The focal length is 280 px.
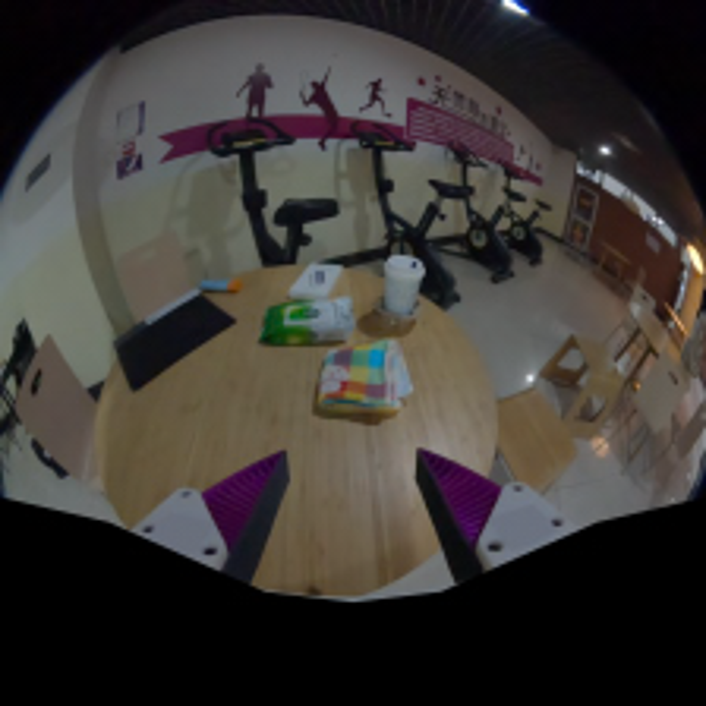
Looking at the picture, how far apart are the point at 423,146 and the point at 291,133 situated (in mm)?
1522

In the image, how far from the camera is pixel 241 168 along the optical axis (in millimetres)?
1279

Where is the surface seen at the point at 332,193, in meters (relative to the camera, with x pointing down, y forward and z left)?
(-1.385, 2.135, 0.182)

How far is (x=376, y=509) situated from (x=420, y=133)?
3161 mm

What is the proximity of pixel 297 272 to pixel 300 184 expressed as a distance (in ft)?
5.120

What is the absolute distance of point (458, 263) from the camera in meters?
3.078

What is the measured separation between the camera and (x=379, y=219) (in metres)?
2.601

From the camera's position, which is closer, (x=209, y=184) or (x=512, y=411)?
(x=512, y=411)

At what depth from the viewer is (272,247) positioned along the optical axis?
4.870 feet

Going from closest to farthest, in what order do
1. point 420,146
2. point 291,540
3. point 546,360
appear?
point 291,540
point 546,360
point 420,146

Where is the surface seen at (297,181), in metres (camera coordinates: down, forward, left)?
(-1.376, 1.887, 0.447)

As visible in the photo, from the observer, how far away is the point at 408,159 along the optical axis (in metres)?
2.295

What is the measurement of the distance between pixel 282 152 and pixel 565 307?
3.405 metres

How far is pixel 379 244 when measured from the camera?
2812 mm

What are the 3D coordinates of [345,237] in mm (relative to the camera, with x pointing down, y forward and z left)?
(-1103, 2519, 79)

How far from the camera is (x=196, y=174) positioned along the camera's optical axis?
1369 millimetres

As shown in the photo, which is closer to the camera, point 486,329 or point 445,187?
point 445,187

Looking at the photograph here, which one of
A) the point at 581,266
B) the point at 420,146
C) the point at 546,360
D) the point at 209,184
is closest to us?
the point at 209,184

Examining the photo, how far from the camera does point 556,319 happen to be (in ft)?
7.671

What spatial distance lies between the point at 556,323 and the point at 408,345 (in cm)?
262.0

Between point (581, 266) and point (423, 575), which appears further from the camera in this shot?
point (581, 266)

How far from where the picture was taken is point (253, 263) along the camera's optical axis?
6.940 feet

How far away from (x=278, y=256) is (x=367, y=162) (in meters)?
1.468
